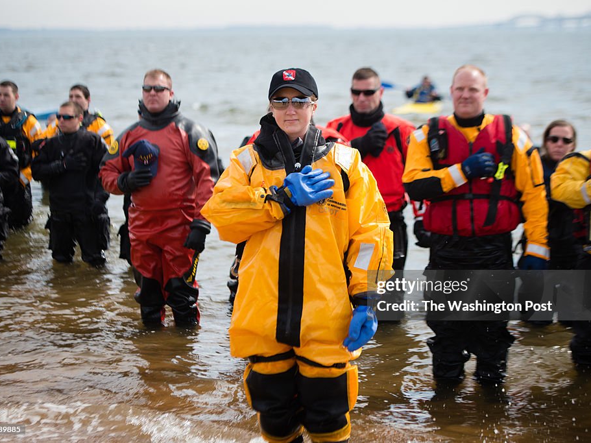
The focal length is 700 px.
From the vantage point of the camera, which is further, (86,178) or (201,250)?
(86,178)

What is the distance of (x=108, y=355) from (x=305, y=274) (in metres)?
2.91

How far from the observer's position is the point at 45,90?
42463 millimetres

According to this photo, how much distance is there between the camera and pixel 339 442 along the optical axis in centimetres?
353

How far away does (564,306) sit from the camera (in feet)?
19.9

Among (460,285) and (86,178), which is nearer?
(460,285)

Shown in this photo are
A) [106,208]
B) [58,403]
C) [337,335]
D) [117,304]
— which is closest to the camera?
[337,335]

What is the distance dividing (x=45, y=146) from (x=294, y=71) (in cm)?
564

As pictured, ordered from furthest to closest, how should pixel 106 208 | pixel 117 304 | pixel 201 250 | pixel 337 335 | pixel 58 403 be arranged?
pixel 106 208, pixel 117 304, pixel 201 250, pixel 58 403, pixel 337 335

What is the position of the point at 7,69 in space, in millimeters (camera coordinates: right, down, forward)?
(-25109, -13236, 61155)

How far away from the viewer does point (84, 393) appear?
16.0 ft

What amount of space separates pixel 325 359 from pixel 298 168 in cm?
95

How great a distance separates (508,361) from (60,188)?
17.9ft

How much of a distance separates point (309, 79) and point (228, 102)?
32.9m

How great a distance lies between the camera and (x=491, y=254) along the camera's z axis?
4726 millimetres

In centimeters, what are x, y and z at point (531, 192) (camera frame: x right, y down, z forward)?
(157, -19, 463)

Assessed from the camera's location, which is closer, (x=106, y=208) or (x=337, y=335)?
(x=337, y=335)

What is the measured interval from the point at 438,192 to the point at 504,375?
1.42m

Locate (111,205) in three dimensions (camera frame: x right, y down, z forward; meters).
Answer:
(-3.37, -0.30, 12.80)

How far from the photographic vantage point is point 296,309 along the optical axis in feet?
11.0

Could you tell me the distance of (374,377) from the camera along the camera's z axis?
17.4ft

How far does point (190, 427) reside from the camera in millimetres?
4331

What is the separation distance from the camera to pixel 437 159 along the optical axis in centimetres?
480
